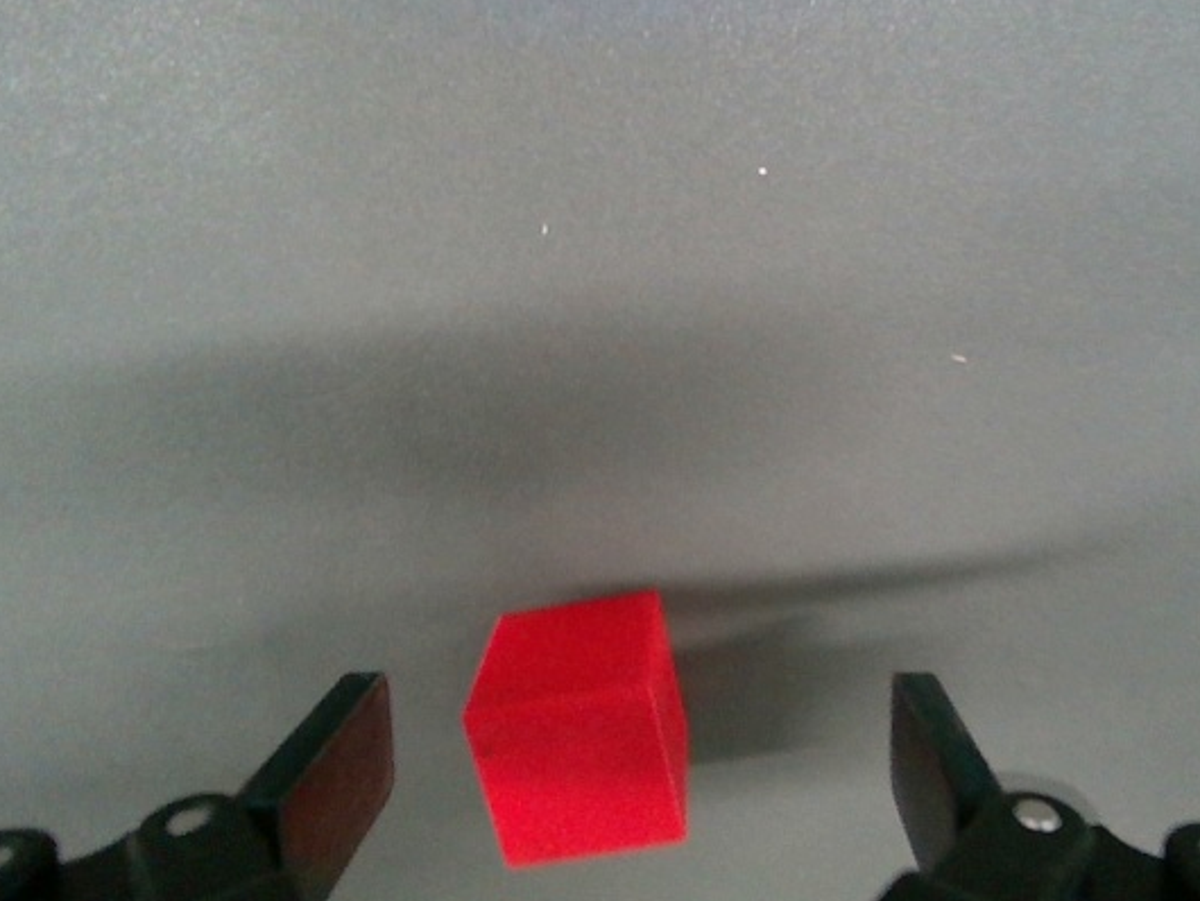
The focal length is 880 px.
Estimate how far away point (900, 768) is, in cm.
14.4
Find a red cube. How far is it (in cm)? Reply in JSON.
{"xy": [578, 727], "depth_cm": 14.4}
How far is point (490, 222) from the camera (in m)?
0.164
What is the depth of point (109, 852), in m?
0.108
